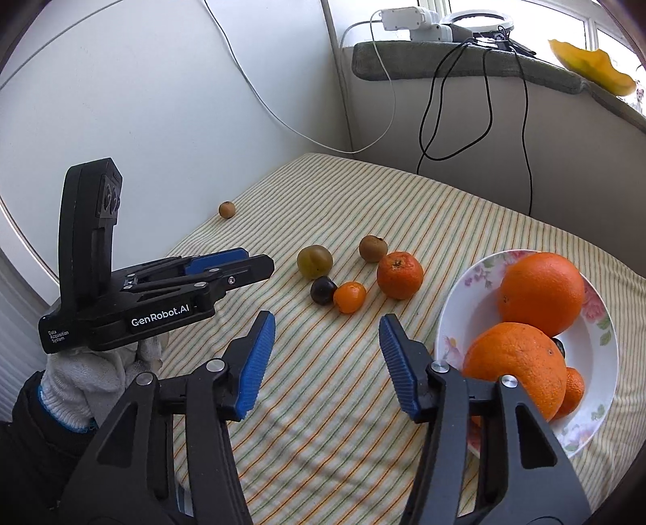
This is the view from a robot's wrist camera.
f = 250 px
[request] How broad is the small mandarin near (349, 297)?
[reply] A grasp on the small mandarin near (349, 297) requires a jaw opening of about 0.03 m.
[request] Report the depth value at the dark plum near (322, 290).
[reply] Looking through the camera, the dark plum near (322, 290) is about 0.21 m away.
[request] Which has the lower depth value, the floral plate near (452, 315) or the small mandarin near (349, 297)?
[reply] Comparing how far the floral plate near (452, 315) and the small mandarin near (349, 297) are from the camera, the nearer is the floral plate.
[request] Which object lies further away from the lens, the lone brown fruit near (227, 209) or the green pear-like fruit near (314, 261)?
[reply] Given the lone brown fruit near (227, 209) and the green pear-like fruit near (314, 261), the farther one from the lens is the lone brown fruit.
